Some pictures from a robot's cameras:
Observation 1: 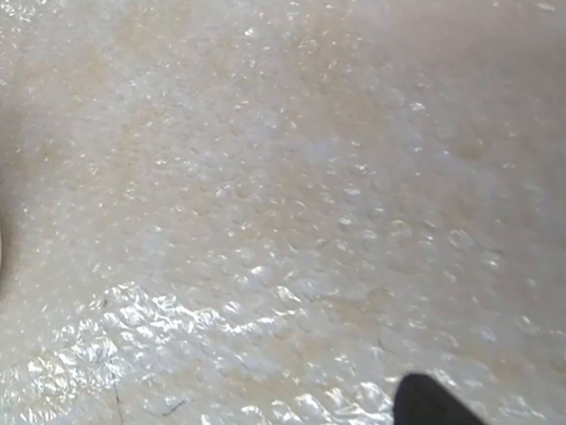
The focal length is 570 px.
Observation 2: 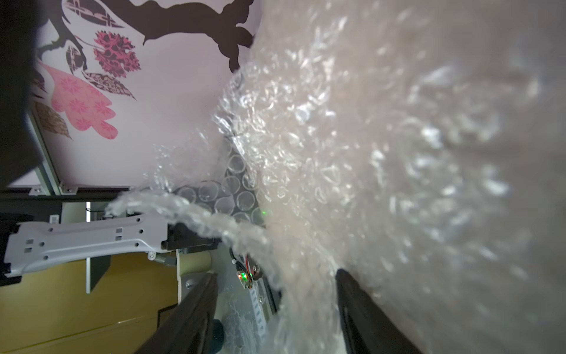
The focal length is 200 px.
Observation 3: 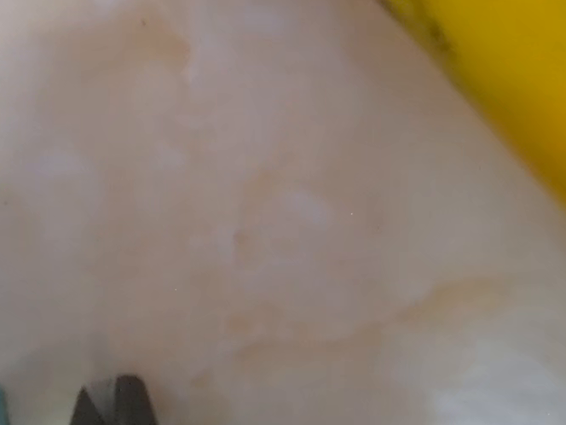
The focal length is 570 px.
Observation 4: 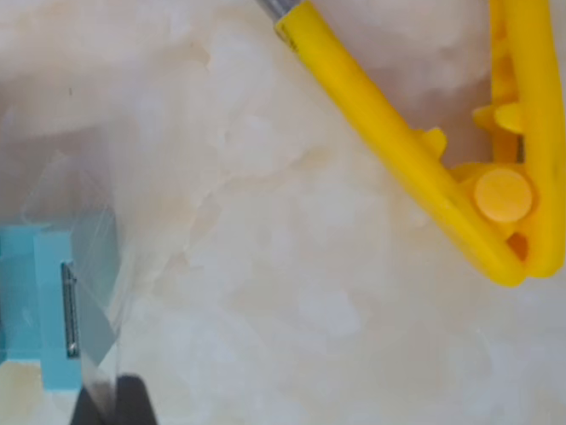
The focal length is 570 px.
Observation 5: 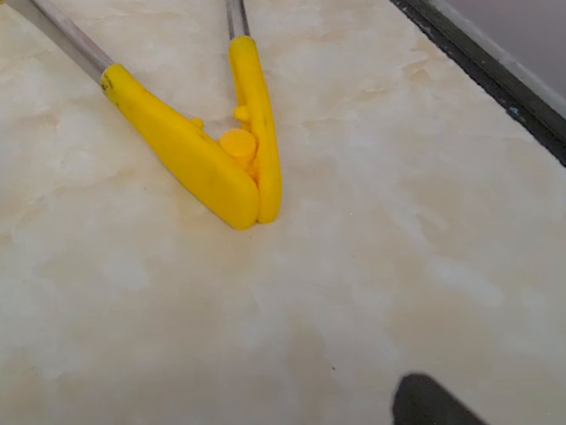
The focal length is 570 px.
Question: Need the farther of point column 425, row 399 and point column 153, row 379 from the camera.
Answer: point column 153, row 379

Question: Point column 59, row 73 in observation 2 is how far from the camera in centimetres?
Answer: 41.2

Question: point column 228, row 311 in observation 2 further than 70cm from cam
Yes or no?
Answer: No.

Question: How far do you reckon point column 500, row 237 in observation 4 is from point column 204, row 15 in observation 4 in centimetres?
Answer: 11.8

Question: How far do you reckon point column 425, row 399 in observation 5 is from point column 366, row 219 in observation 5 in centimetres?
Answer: 17.8

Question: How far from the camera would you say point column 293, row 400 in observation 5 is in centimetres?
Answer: 22.2

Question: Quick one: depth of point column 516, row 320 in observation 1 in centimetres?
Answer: 21.4

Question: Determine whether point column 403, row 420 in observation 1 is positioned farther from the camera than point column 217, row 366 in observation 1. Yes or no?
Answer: No.

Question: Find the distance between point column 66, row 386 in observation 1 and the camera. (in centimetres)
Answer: 27.6

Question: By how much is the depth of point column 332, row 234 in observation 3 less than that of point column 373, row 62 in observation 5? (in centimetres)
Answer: 26.3

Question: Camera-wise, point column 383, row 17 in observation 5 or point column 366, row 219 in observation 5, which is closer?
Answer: point column 366, row 219 in observation 5

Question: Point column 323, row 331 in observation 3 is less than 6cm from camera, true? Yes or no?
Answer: No.

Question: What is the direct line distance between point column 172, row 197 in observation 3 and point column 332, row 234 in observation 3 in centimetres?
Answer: 2.5

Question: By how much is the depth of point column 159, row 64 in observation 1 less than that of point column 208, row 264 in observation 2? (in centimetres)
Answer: 37.8

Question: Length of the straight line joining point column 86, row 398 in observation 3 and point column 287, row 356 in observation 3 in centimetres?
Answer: 3.3

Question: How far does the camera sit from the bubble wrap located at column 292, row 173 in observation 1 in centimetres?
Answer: 25.4

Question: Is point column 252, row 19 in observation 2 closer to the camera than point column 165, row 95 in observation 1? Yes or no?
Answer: No.

